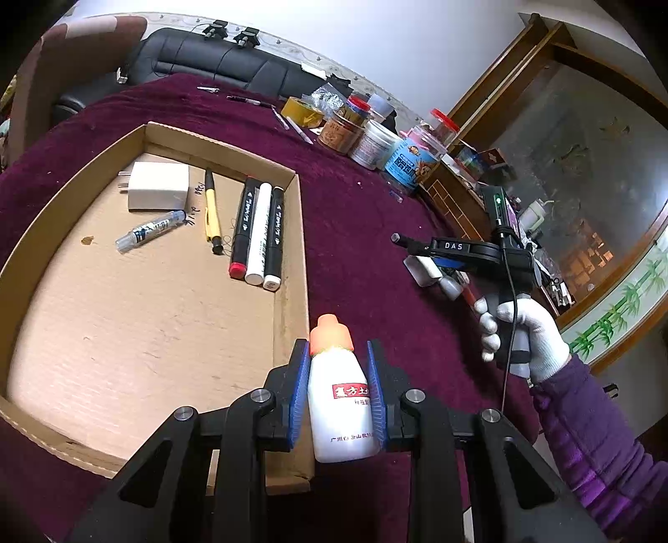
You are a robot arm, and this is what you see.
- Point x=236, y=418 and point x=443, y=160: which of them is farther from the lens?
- point x=443, y=160
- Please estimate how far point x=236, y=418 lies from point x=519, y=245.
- 29.6 cm
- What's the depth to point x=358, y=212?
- 39.1 cm
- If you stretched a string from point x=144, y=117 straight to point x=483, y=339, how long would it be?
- 54.7 cm
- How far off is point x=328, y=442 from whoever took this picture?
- 8.1 cm
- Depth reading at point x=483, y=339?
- 24.6 cm
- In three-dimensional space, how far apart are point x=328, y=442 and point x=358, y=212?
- 35.5 cm
